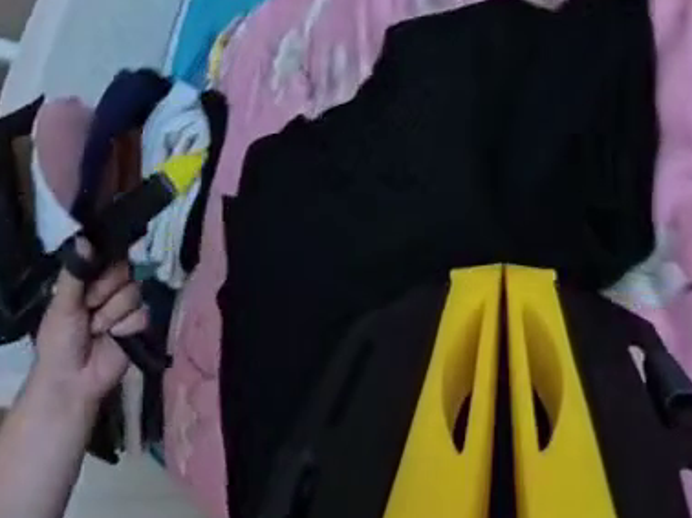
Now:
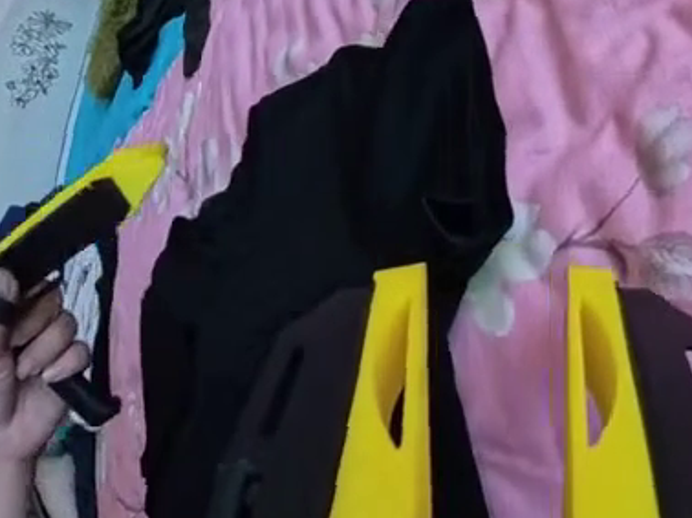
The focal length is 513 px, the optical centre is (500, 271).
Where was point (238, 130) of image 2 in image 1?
[371, 46]
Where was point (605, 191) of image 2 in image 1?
out of view
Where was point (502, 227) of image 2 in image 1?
[643, 251]
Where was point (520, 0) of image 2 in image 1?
out of view
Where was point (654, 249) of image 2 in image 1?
out of view
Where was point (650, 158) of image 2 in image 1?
out of view
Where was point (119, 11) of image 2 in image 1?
out of view
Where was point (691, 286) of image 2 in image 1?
out of view
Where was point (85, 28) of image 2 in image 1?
out of view
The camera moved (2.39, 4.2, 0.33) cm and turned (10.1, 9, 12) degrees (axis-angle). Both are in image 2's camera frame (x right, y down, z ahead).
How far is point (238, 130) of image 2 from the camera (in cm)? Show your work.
Match in image 1: (371, 46)
Lens distortion: too large to triangulate
Depth by eye ≈ 44.5 cm
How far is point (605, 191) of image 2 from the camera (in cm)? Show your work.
Match in image 1: out of view, so can't triangulate
Depth by eye ≈ 20.7 cm
